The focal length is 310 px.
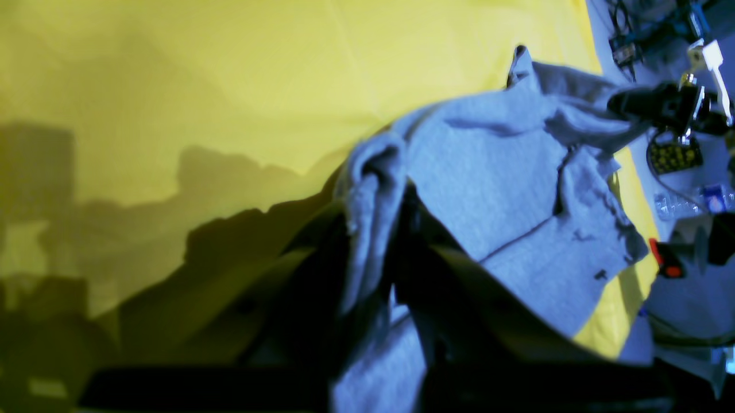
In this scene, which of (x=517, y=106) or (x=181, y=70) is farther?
(x=517, y=106)

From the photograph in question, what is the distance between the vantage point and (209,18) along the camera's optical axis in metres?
0.175

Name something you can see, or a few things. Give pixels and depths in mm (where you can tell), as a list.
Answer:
- table (229,86): 175 mm
- t-shirt (505,189)

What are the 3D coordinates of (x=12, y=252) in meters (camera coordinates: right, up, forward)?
(-0.145, -0.017, 0.122)

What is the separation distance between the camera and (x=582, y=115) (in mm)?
362

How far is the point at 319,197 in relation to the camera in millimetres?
193

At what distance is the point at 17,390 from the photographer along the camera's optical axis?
4.63 inches

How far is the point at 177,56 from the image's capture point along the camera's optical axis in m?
0.164

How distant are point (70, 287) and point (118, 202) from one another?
0.040m

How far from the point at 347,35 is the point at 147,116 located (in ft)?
0.460

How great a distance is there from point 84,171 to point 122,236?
3.3 centimetres

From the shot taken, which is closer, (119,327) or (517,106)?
(119,327)

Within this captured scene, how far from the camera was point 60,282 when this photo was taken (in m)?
0.129

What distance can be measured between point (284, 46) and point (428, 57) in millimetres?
122

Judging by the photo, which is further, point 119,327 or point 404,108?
point 404,108

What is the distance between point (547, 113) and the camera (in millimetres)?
340

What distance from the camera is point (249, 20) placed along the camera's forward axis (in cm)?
18.5

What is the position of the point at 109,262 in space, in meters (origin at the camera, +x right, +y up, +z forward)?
(-0.118, -0.023, 0.138)
